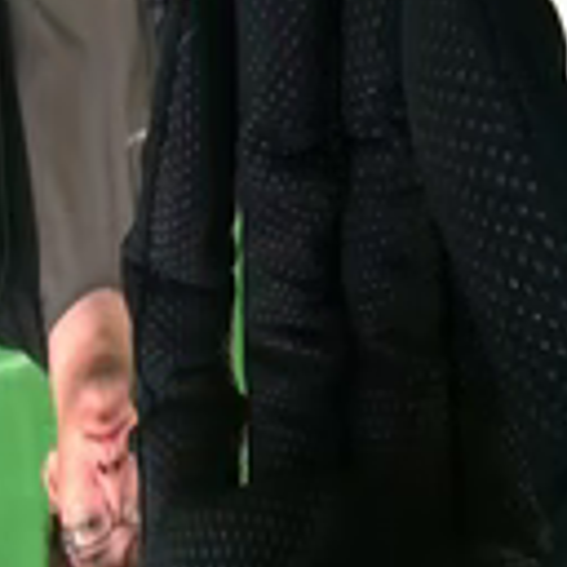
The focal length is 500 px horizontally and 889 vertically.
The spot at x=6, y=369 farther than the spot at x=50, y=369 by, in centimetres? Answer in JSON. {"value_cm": 28.1}
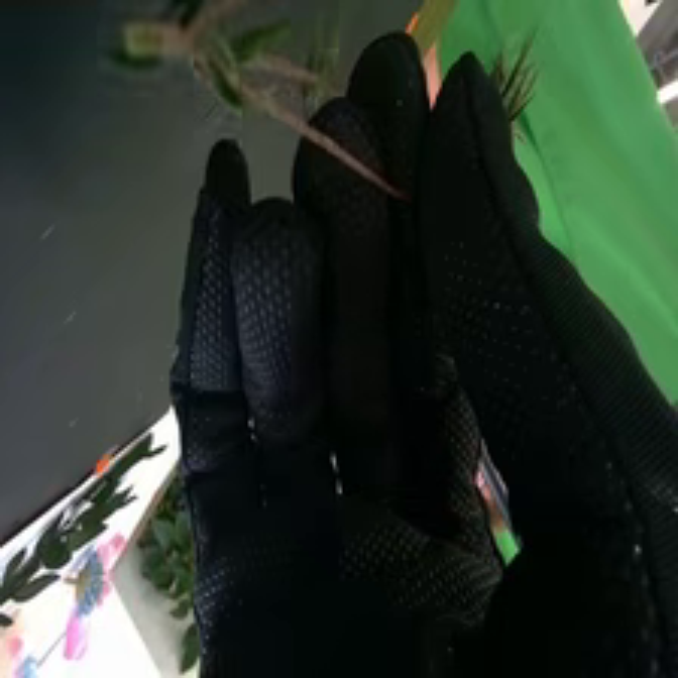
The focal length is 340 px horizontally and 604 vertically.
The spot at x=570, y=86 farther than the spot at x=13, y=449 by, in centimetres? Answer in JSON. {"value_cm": 103.9}
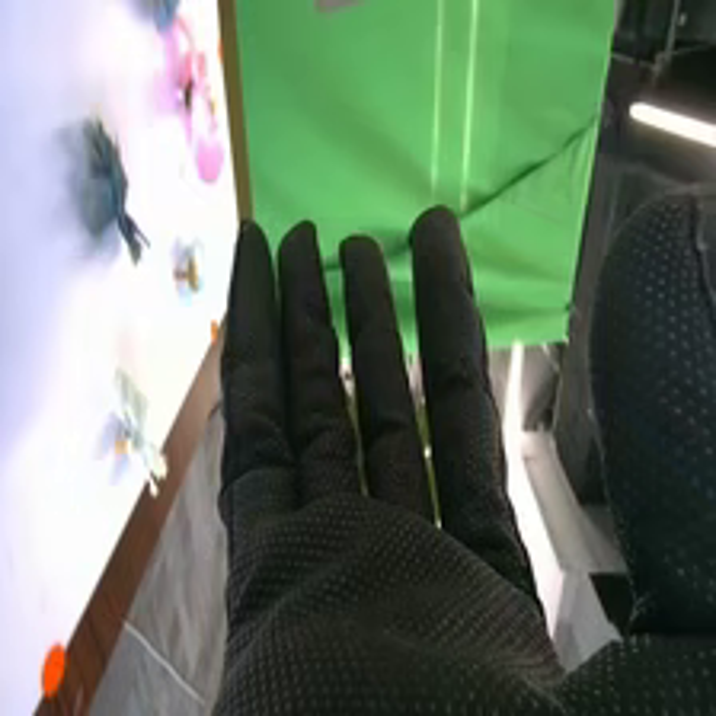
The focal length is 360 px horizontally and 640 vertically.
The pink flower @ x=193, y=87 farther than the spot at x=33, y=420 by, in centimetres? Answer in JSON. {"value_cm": 12.6}
